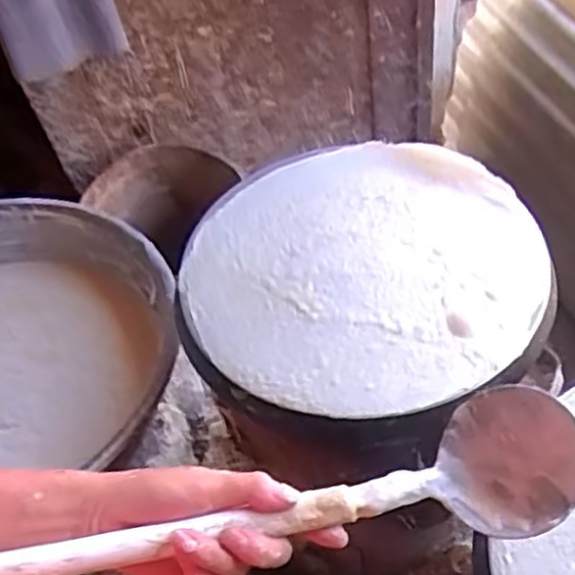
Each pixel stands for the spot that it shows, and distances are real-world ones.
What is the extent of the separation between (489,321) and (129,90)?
3.337ft

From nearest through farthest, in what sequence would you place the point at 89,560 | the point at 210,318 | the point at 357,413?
the point at 89,560, the point at 357,413, the point at 210,318

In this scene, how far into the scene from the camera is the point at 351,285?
732 mm

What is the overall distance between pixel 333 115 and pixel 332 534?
55.06 inches

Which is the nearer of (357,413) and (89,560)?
(89,560)

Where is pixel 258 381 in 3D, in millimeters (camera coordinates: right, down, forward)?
(-25, 90, 667)

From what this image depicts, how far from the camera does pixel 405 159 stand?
861 millimetres

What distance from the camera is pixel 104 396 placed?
989 millimetres

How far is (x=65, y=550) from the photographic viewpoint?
0.384 meters

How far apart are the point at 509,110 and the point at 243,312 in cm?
114.5

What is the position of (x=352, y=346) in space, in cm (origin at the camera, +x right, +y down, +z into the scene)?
(6.3, 5.8, 68.0)

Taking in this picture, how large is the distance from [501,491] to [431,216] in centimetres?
41.6

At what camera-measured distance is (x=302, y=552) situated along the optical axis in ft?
2.977

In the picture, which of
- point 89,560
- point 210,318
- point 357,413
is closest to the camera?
point 89,560

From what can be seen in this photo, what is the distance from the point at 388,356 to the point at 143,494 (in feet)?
1.068

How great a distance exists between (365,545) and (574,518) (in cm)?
33.7

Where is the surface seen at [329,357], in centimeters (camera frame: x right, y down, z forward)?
(4.1, 6.8, 67.1)

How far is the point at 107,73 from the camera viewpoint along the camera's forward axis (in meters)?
1.444

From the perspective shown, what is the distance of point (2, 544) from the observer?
391mm

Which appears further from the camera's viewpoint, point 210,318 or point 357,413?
point 210,318

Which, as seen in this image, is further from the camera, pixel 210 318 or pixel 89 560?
pixel 210 318

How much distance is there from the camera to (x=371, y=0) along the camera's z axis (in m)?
1.553

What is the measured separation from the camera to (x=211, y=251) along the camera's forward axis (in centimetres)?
80.6
